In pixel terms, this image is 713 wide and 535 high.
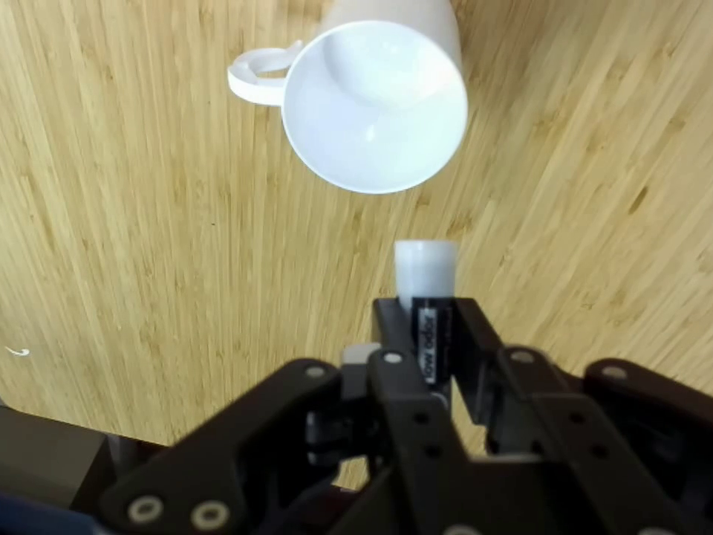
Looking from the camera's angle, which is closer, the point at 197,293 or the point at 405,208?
the point at 405,208

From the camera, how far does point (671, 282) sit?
354mm

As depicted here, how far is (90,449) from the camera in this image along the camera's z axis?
780mm

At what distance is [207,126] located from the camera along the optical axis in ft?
1.059

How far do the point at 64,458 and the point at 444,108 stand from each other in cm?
78.9

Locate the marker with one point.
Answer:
(425, 271)

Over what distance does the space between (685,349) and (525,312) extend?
11.3 cm

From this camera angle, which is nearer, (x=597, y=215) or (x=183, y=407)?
(x=597, y=215)

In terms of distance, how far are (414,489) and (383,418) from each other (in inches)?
0.84

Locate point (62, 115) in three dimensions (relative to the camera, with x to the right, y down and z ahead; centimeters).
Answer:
(-18.3, -9.5, 33.1)

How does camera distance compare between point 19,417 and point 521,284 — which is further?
point 19,417

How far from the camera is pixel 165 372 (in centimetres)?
51.6

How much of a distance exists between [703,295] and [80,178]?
1.366ft

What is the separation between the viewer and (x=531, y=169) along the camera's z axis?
0.314 meters

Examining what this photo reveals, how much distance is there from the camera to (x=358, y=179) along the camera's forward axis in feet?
0.766

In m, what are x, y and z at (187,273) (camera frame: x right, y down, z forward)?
(-0.130, 0.005, 0.414)

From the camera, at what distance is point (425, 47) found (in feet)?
0.635

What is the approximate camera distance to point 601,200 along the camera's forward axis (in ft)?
1.058
